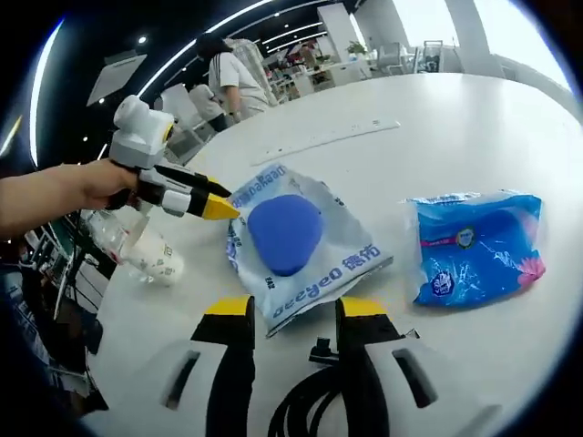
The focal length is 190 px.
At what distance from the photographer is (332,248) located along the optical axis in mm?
155

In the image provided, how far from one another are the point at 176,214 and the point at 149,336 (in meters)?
0.177

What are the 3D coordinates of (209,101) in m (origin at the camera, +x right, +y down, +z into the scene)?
(-1.262, -1.685, 2.295)

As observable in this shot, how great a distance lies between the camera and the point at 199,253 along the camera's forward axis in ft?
0.795

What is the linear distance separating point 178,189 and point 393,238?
221mm

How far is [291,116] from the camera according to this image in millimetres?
550

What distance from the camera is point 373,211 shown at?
0.178 metres

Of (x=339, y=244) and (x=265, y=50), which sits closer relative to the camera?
(x=339, y=244)

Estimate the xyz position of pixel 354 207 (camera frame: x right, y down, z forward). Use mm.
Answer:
(63, -8, 193)

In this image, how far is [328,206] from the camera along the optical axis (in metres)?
0.188

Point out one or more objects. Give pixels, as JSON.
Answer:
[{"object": "black cable", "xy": [314, 396]}, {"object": "crumpled clear bag", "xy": [108, 231]}]

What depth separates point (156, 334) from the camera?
164 millimetres

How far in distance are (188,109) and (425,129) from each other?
18.107 feet

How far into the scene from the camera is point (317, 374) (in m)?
0.089

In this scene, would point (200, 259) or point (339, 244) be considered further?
point (200, 259)

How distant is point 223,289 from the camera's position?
18.3cm

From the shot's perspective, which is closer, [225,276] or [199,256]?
[225,276]

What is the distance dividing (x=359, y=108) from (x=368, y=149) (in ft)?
0.712
